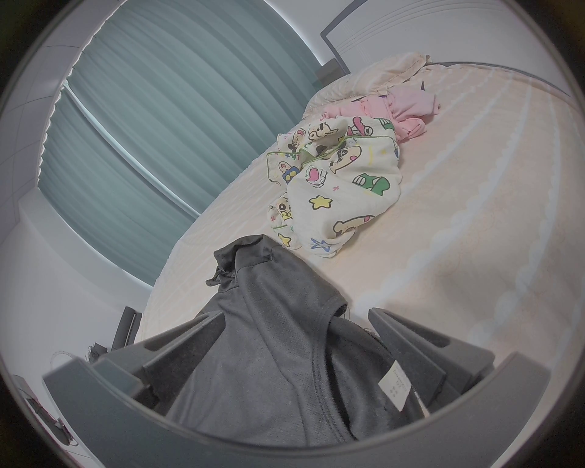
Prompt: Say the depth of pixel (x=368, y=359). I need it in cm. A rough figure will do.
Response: 9 cm

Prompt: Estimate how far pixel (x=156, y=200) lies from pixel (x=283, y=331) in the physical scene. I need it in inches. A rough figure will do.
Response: 72 in

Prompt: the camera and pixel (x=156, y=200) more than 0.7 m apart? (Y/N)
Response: Y

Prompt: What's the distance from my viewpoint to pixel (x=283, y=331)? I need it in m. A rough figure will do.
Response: 0.13 m

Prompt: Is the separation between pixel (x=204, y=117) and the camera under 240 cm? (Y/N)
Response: Y

